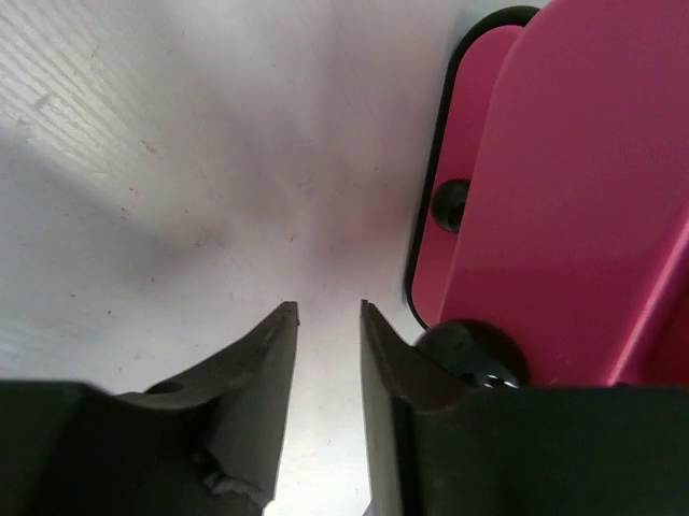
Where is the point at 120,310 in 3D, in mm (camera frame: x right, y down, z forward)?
(-78, 16, 145)

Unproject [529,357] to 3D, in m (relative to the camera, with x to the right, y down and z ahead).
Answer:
(0.045, 0.023, 0.102)

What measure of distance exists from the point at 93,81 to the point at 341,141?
0.105 meters

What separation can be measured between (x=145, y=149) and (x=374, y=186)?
0.123 metres

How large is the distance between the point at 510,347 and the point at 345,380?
0.196m

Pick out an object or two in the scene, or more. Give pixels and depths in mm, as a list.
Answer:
- pink drawer [571,161]: 86 mm
- black knob [474,349]: 101 mm

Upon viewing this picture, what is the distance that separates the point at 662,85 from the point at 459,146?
167 millimetres

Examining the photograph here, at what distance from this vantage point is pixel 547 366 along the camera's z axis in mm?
98

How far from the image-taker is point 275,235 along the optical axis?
0.186 metres

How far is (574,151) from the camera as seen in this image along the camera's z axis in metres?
0.085

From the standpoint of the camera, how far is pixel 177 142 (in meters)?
0.137

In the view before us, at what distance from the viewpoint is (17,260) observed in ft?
0.380

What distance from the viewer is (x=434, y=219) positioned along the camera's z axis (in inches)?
10.02

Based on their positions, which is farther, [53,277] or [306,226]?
[306,226]

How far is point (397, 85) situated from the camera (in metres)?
0.208

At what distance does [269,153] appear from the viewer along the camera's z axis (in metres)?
0.166

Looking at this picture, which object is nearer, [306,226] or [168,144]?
[168,144]

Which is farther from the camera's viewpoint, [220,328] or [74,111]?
[220,328]
